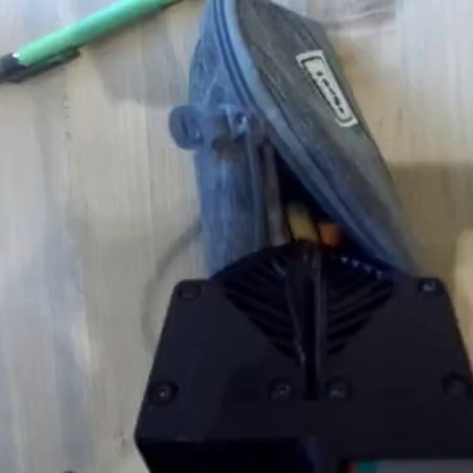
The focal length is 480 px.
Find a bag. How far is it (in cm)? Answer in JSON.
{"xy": [270, 124], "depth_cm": 18.4}
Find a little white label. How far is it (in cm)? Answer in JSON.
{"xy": [310, 59], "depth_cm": 20.3}
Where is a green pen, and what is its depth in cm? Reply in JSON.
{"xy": [54, 50], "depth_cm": 26.6}
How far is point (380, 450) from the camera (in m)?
0.099
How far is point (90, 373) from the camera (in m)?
0.287
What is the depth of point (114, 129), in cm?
27.3
